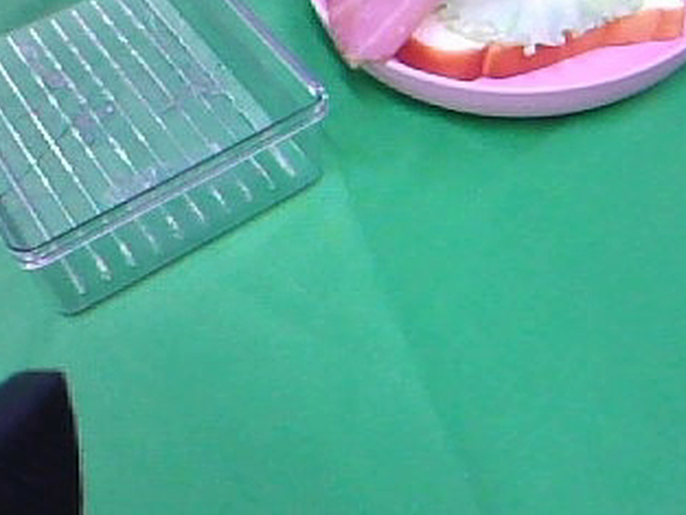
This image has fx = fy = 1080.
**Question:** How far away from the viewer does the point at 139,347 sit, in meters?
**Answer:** 0.423m

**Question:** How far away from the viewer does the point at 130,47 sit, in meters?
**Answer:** 0.520m

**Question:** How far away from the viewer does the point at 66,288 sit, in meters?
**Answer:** 0.425m

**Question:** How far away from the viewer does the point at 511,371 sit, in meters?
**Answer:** 0.403m

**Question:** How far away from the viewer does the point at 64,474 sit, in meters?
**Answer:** 0.121m

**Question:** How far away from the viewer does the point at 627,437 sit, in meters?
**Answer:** 0.385m

